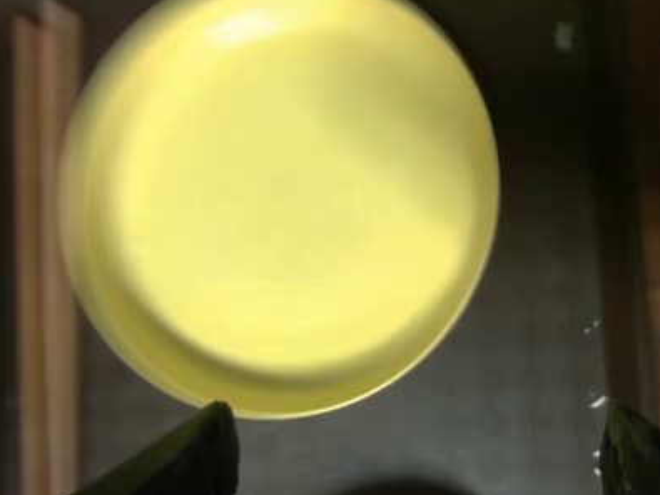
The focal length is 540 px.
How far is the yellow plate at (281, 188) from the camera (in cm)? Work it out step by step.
Actual size ~ 19.1 cm
Opposite edges: (64, 190), (497, 190)
Size in pixels = 497 - 64 = 433 px
Distance from the camera = focal length * actual size / size in pixels = 540 * 19.1 / 433 = 23.8 cm
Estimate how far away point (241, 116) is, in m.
0.242
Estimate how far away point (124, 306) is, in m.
0.236
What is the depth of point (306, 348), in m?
0.233
